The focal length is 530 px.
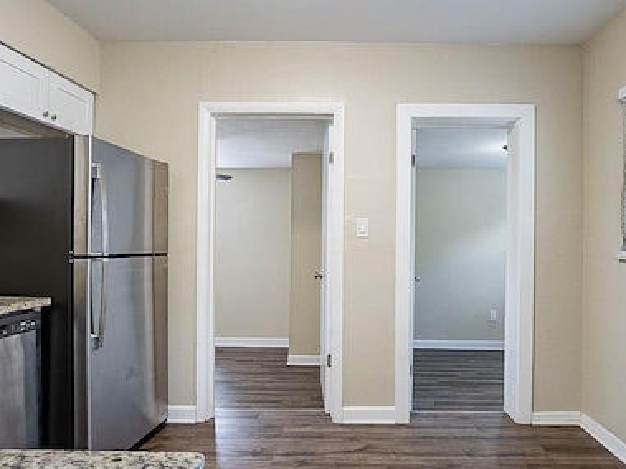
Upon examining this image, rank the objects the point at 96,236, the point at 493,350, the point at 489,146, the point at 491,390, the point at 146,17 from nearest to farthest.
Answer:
the point at 96,236, the point at 146,17, the point at 491,390, the point at 489,146, the point at 493,350

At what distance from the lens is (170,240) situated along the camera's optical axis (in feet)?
11.2

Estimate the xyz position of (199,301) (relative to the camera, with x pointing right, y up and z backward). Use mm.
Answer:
(-696, -417, -3406)

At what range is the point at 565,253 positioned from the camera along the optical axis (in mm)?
3180

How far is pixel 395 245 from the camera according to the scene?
10.8 feet

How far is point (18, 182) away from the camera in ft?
8.39

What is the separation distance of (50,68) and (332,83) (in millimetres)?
1557

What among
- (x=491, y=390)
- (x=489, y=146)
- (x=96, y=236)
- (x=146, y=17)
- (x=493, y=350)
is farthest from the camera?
(x=493, y=350)

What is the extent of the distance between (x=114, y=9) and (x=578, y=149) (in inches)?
111

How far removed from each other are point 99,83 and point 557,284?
3.14 metres

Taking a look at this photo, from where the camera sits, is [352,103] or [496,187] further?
[496,187]

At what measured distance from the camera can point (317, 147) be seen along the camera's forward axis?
205 inches

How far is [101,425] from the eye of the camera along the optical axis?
2.66 meters

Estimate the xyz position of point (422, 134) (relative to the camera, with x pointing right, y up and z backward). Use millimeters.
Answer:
(1002, 909, -4737)

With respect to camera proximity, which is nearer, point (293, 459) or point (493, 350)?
point (293, 459)

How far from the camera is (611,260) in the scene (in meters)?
2.79

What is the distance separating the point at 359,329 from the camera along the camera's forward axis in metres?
3.31

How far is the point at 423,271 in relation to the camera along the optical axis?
6330 mm

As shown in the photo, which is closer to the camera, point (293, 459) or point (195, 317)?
point (293, 459)

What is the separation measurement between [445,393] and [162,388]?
82.3 inches

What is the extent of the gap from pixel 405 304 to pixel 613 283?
120 cm

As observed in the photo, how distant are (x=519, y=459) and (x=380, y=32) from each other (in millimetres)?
2509

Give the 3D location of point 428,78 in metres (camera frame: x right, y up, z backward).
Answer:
(0.73, 0.98, -3.26)
